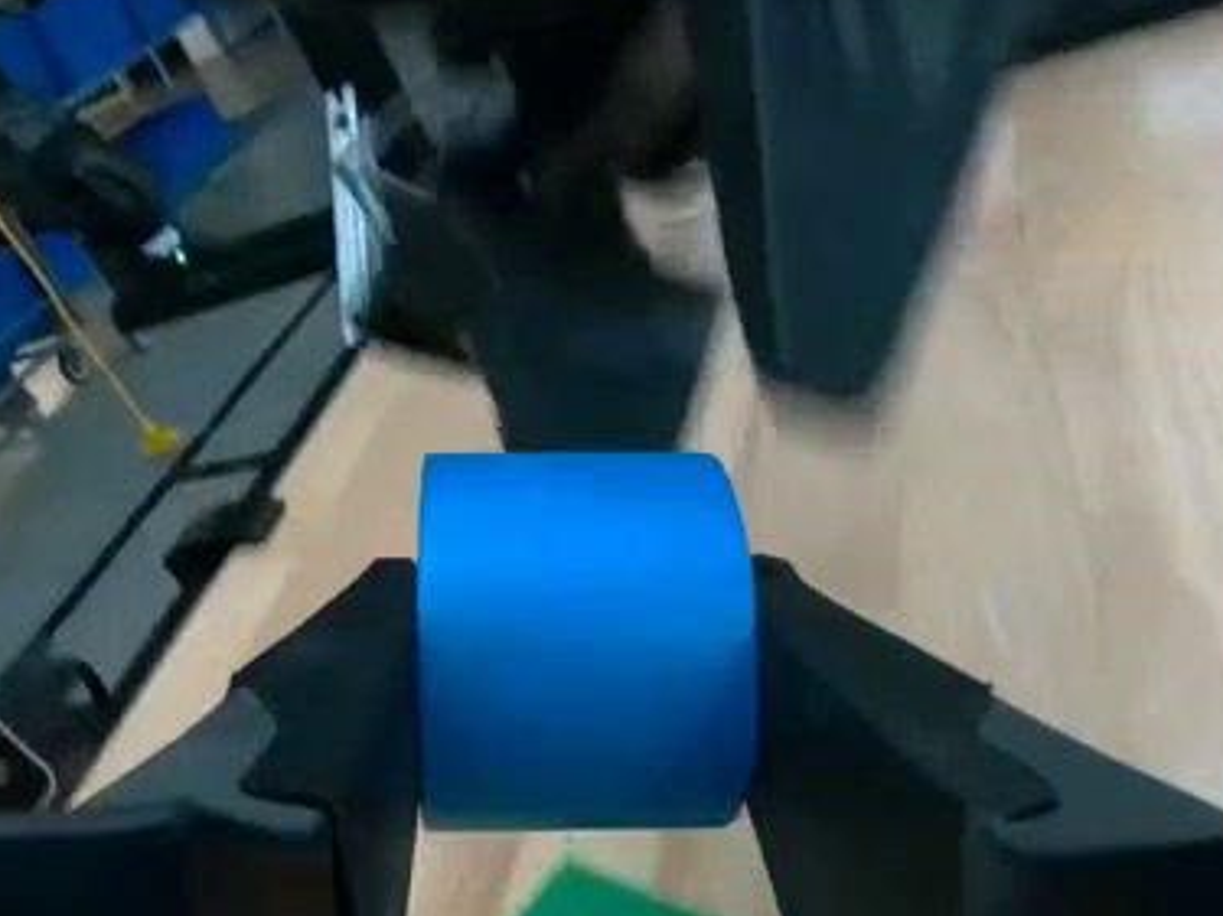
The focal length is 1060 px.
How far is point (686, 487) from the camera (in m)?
0.10
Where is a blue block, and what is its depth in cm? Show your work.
Position in the image: (585, 627)
Opposite edges: (585, 454), (585, 829)
Size in pixels = 829 - 454 = 375 px
Real size ≈ 3.6 cm
Distance from the camera = focal length * real size / size in pixels = 1060 * 3.6 / 375 = 10.2 cm
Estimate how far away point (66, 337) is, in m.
3.52
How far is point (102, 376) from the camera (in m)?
3.46
